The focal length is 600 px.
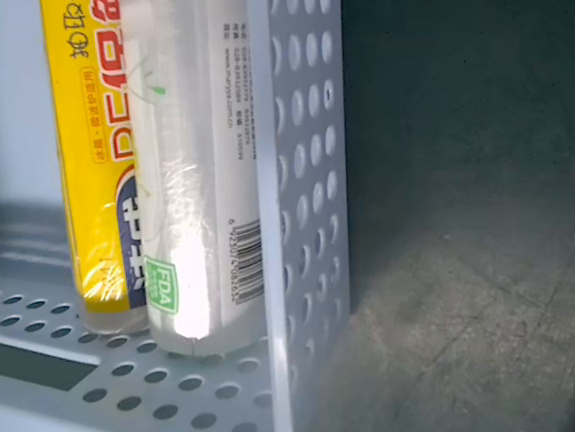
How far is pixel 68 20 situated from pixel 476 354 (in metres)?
0.188

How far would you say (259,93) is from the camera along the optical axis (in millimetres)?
142

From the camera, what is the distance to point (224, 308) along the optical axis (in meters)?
0.209

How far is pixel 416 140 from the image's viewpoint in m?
0.217

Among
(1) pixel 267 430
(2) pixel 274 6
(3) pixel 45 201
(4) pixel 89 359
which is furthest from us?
(3) pixel 45 201

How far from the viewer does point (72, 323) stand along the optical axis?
0.841ft

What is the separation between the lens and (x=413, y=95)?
214mm

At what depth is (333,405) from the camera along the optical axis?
0.259 metres

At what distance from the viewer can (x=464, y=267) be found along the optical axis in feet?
0.730

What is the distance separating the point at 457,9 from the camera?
201mm

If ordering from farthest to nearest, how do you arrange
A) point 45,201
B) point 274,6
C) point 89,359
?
point 45,201, point 89,359, point 274,6

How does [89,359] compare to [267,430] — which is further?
[89,359]

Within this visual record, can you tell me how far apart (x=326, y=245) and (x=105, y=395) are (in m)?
0.092

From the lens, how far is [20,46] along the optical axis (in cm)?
27.1

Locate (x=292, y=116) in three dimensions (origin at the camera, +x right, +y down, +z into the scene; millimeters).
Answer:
(1, -26, 163)

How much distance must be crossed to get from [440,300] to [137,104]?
0.426 feet

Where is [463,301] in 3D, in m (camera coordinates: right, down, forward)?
(0.065, 0.029, 0.226)

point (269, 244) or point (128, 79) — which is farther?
point (128, 79)

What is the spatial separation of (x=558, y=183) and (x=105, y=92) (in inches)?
6.31

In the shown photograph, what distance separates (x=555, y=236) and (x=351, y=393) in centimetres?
10.1

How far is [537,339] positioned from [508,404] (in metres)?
0.028

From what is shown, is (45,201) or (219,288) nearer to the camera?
(219,288)

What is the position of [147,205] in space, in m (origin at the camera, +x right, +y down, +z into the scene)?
(-0.048, -0.004, 0.206)
